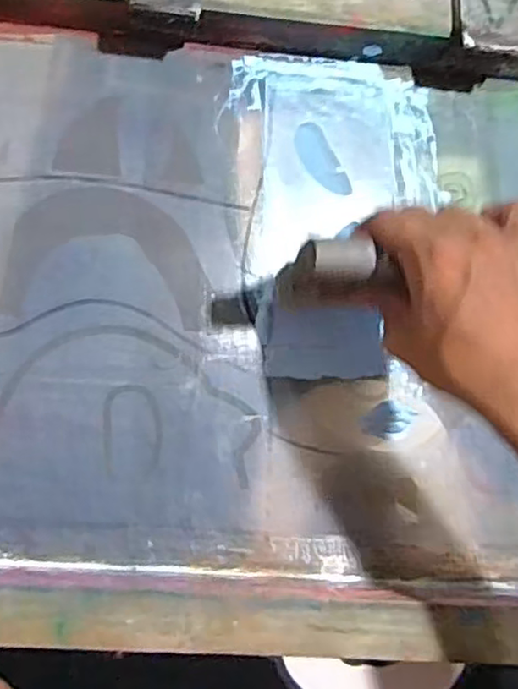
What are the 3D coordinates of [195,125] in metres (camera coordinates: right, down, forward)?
(-0.051, -0.171, 0.472)

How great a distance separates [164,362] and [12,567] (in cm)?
17.1

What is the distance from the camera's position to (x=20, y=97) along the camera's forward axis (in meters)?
0.449

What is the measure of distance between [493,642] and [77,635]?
264 millimetres

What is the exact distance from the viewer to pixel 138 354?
0.446 m

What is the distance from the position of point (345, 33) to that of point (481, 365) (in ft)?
0.954

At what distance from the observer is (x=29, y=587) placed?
0.379 m

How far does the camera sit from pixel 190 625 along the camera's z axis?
39.7 centimetres

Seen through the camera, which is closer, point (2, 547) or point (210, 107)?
point (2, 547)

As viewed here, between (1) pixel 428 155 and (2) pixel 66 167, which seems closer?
(2) pixel 66 167

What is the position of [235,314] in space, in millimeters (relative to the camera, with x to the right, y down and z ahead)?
(-20, -24, 460)

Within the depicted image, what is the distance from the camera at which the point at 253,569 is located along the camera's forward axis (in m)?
0.444

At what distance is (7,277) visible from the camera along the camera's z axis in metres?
0.434

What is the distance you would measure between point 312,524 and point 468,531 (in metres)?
0.115

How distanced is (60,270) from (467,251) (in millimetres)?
274

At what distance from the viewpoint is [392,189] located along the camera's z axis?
498 millimetres

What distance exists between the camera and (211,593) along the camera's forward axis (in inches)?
15.73

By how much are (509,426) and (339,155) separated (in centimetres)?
25.7

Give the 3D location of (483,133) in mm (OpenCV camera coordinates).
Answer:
(177, -172, 518)

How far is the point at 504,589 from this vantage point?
48.1cm
